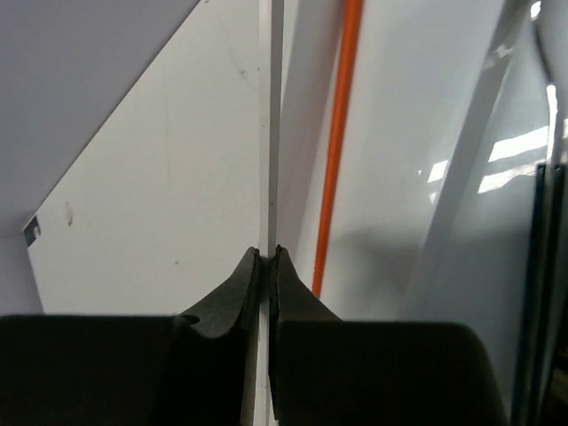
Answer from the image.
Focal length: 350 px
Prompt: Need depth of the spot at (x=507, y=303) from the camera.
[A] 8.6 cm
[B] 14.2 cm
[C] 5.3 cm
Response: B

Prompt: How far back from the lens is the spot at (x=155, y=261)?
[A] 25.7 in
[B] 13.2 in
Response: B

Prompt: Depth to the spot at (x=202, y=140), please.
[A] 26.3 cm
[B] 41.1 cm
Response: A

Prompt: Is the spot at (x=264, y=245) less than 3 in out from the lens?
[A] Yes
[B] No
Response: B

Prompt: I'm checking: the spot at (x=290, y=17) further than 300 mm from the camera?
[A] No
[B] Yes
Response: A

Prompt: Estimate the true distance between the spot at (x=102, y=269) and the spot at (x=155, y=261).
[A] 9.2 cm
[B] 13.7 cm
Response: B

